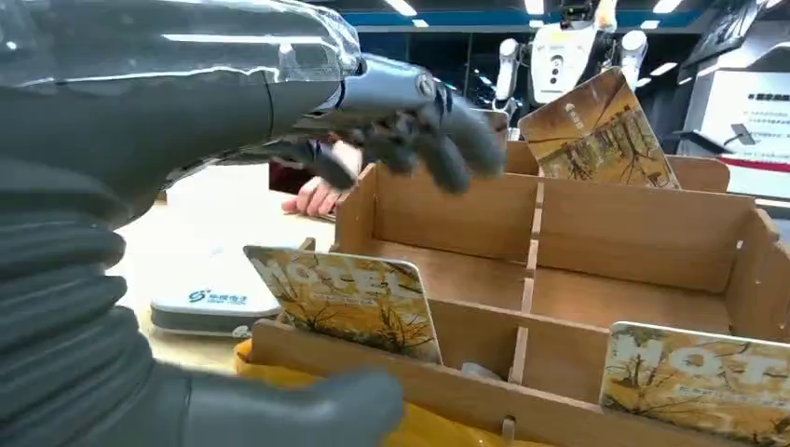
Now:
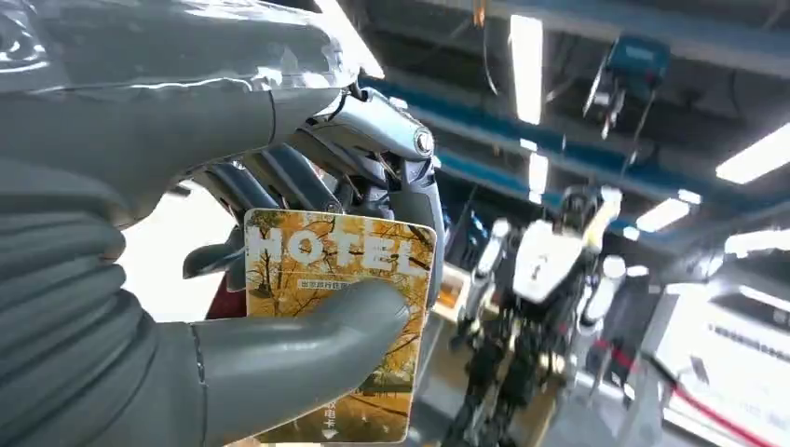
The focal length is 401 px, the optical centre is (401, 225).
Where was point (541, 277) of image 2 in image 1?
[561, 77]
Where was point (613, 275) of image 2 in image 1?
[634, 47]
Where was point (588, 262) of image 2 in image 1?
[605, 47]
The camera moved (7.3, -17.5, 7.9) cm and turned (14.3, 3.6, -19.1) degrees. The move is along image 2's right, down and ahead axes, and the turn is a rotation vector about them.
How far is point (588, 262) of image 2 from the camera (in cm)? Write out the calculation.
Match in image 1: (605, 47)
Lens distortion: small
Corrected for the turn = (605, 47) rotated by (-14.3, -3.6, 19.1) degrees = (592, 223)
Shift in y = 223 - 262 = -39 px
Pixels from centre = 223 - 225 = -2 px
Depth = (focal length * move down - pixels from centre * move ahead) / shift = (401 * (-17.5) - (-2) * 7.9) / (-39) = (-7017.5 - (-15.8)) / (-39) = -7001.7 / (-39) = 179.5 cm
